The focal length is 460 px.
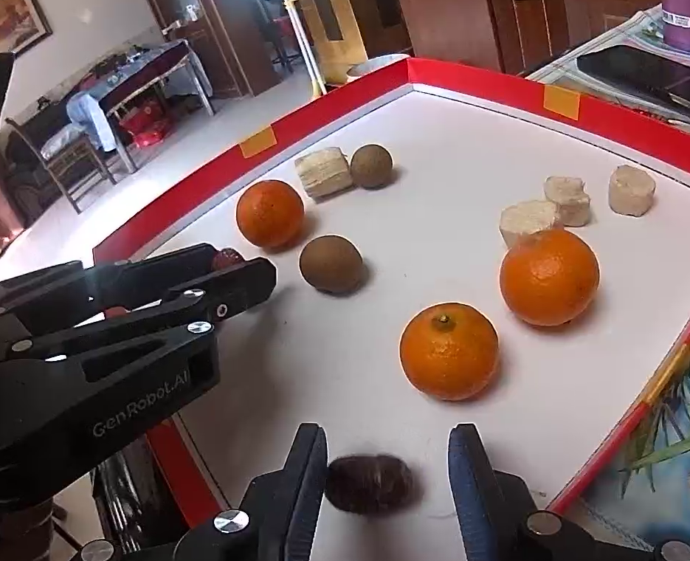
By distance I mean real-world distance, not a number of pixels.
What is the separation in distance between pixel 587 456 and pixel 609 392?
2.5 cm

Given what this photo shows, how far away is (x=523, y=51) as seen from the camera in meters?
1.300

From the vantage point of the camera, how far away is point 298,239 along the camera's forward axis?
0.230 m

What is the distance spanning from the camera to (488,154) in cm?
24.1

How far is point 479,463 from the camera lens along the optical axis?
92mm

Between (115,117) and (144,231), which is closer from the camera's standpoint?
(144,231)

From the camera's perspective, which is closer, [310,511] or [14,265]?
[310,511]

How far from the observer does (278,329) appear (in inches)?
7.47

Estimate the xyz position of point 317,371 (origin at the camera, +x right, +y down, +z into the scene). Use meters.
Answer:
(-0.010, 0.034, 0.169)

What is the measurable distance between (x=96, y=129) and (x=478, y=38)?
2.840 m

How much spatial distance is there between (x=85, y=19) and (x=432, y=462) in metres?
5.256

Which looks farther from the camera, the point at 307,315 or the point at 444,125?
the point at 444,125

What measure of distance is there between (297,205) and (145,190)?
113.91 inches

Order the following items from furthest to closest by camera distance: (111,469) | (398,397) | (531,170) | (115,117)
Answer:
(115,117) > (531,170) > (111,469) > (398,397)

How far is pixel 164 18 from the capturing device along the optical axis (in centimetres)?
390.6

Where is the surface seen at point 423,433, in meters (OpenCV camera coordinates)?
(0.025, 0.049, 0.139)

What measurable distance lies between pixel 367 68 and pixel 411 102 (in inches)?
69.24

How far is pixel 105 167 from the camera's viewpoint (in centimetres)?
312.8

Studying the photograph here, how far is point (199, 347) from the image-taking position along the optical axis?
0.373ft

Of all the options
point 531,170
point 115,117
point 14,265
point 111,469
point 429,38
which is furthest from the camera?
point 115,117

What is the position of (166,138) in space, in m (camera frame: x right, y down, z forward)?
(-1.508, -1.208, 3.490)

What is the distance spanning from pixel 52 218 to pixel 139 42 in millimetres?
2158

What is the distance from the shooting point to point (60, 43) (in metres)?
3.548
